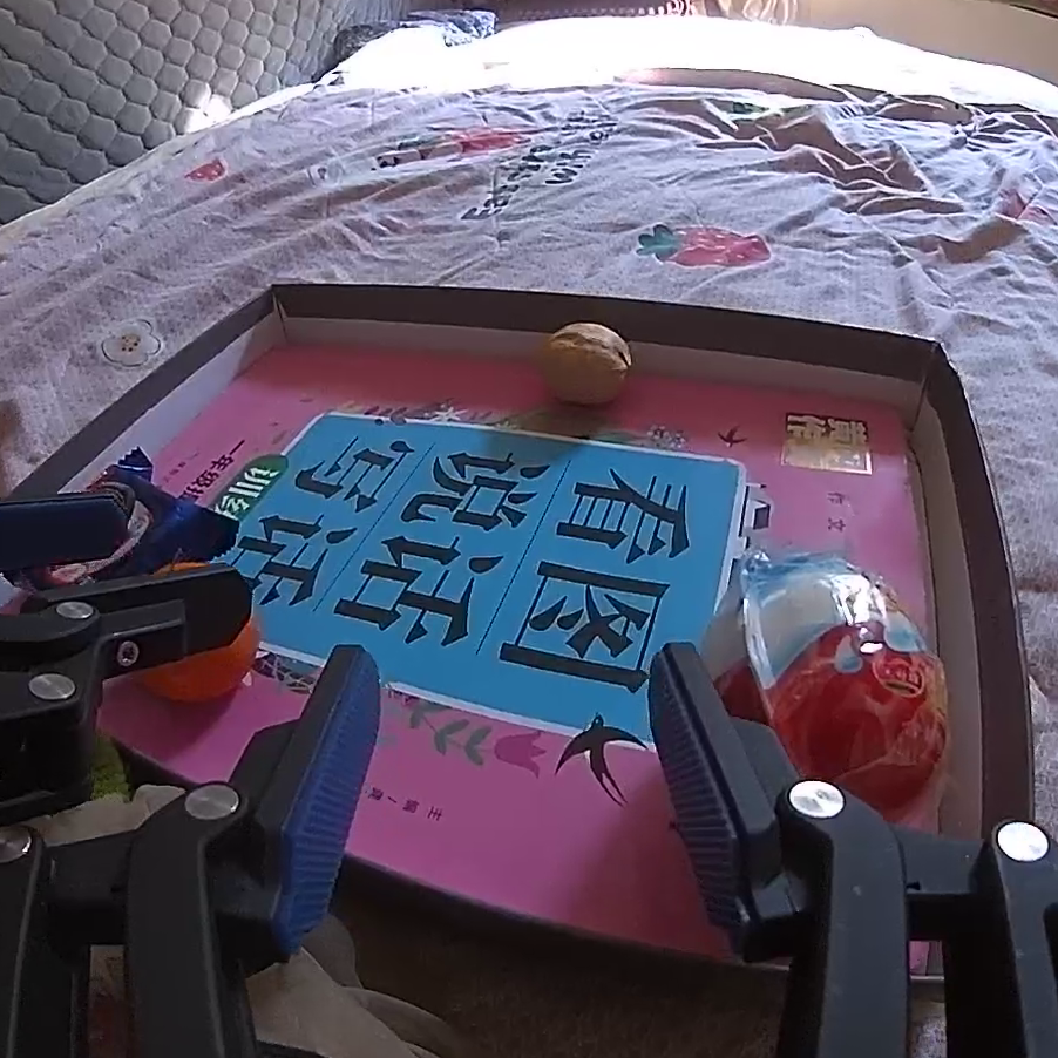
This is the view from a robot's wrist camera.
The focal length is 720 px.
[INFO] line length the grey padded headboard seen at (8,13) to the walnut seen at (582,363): 873 millimetres.
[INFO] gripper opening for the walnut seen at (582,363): 35 millimetres.
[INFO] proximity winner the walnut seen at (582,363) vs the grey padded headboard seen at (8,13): The walnut.
